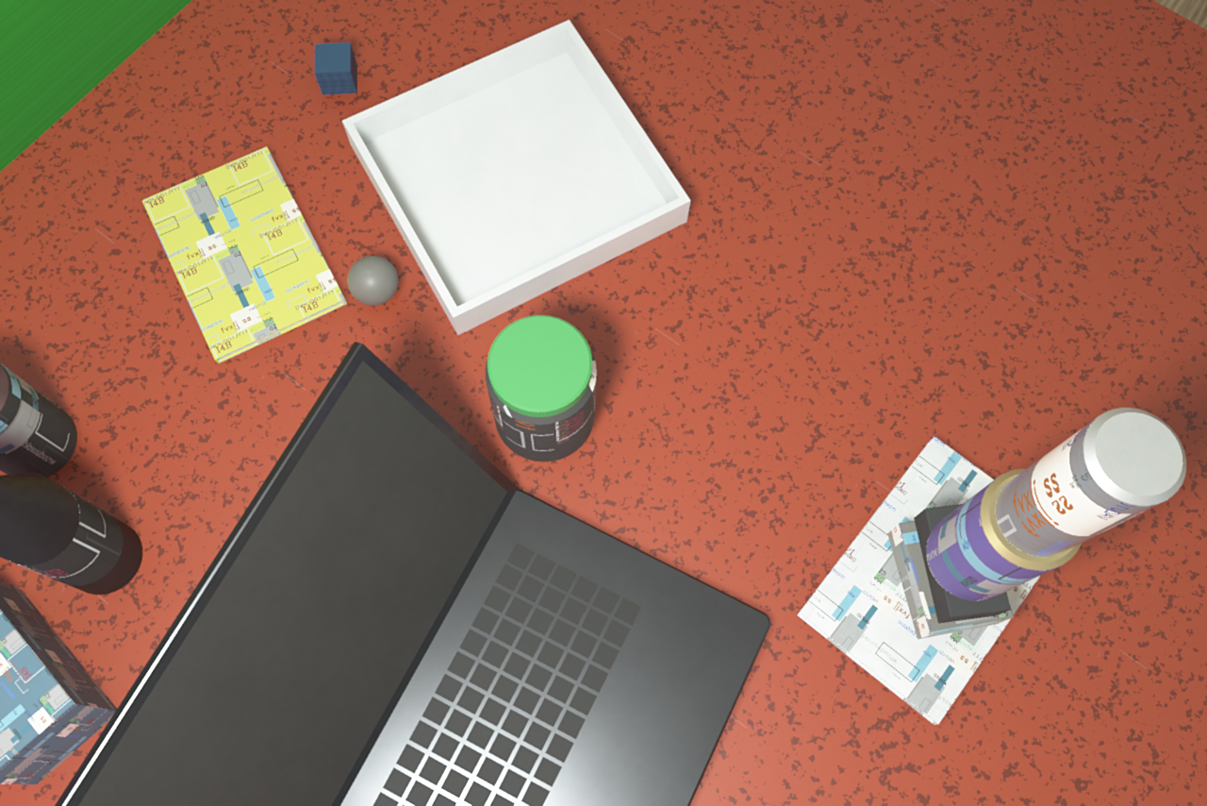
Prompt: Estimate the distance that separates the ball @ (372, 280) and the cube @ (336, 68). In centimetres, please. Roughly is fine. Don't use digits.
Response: twenty-three centimetres

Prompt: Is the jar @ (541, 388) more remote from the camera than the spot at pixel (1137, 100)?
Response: no

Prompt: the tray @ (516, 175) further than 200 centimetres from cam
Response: no

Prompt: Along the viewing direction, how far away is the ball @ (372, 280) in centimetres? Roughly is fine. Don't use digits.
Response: ninety centimetres

